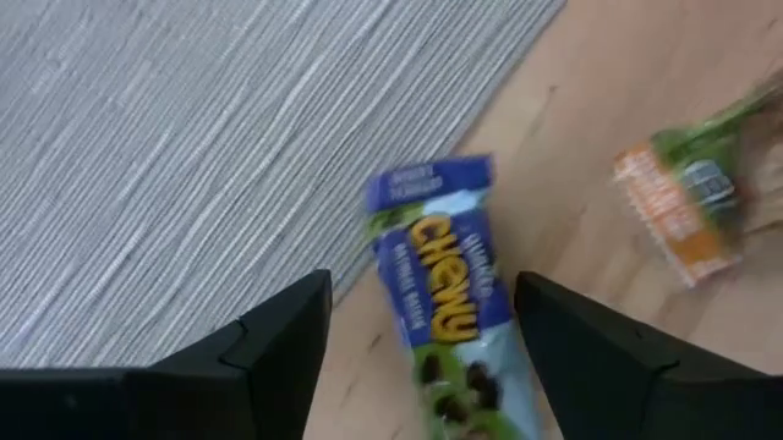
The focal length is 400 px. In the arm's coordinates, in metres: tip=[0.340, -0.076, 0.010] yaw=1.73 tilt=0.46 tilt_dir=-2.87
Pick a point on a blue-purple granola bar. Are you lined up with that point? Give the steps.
Blue-purple granola bar: at (436, 287)
Going straight down, the gripper lands at: (431, 292)
Offset right in the picture ≈ 0.000 m
Offset up in the picture ≈ 0.002 m
Picture right, in the arm's axes = (cos(yaw), sin(yaw)) = (cos(1.73), sin(1.73)) = (-0.159, 0.987)
Picture up, in the arm's axes = (-sin(yaw), cos(yaw)) = (-0.987, -0.159)
Move = offset right · picture right + offset up · picture up = 0.000 · (-0.159, 0.987) + 0.002 · (-0.987, -0.159) = (-0.002, 0.000) m
Goal = tip + move = (0.340, -0.076) + (-0.002, 0.000) = (0.338, -0.076) m
Length of the move = √((-0.002)² + 0.000²) = 0.002 m
Lined up (within 0.02 m)? 0.002 < 0.02, so yes
